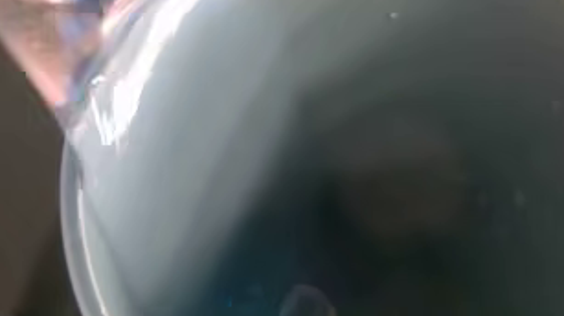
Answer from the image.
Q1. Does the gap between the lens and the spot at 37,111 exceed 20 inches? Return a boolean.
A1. False

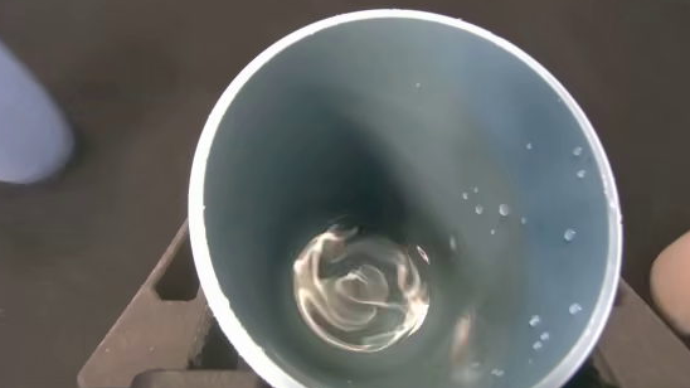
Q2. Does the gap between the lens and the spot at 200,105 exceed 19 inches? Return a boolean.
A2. False

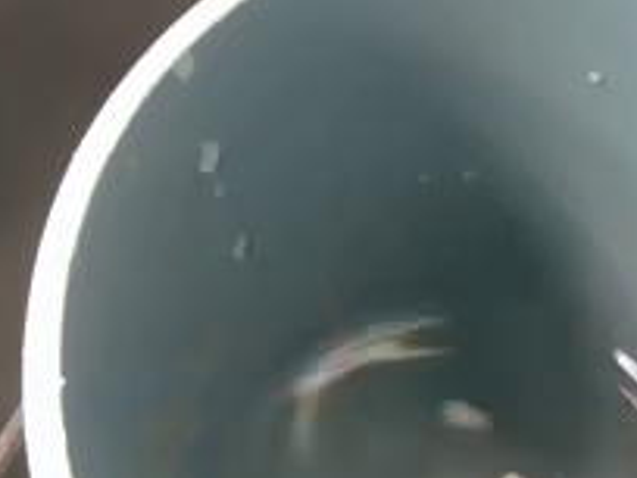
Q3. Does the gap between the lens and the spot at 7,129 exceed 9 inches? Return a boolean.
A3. True

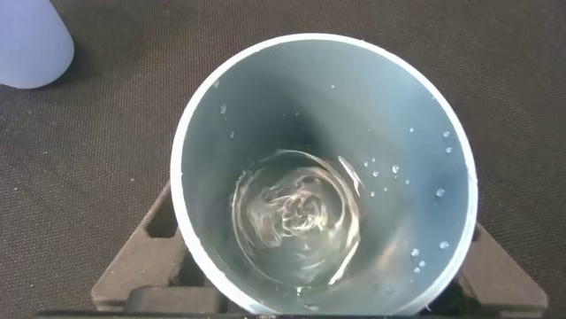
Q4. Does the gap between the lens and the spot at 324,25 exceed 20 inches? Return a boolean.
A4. False

